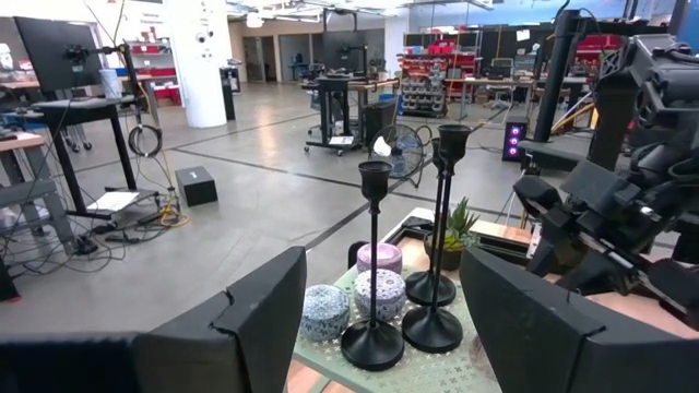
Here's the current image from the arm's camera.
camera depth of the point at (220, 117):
460 cm
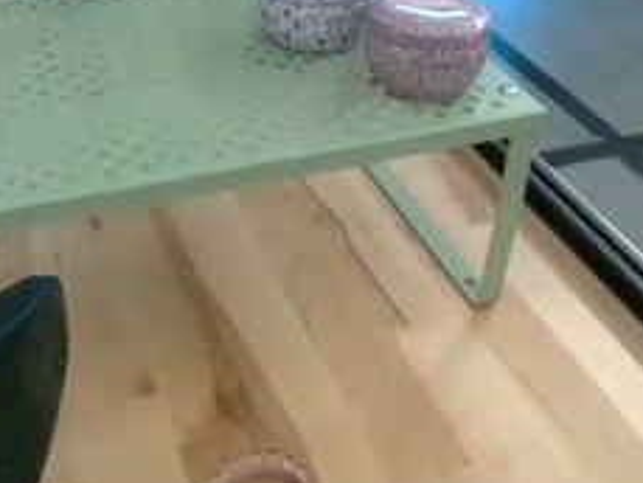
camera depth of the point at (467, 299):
54 cm
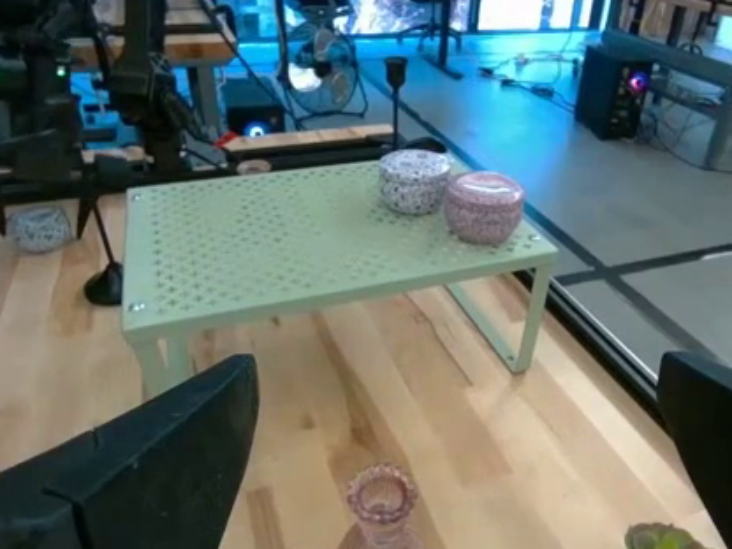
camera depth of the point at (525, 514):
40 cm
